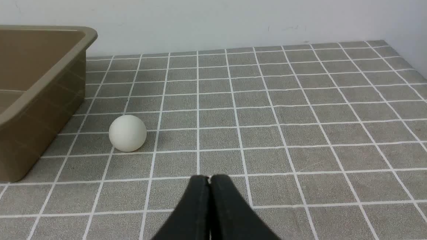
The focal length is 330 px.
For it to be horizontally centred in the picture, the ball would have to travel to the right.
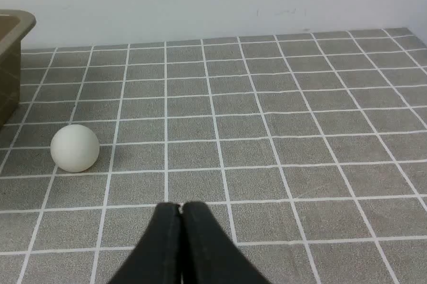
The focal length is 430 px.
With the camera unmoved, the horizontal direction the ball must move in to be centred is right.
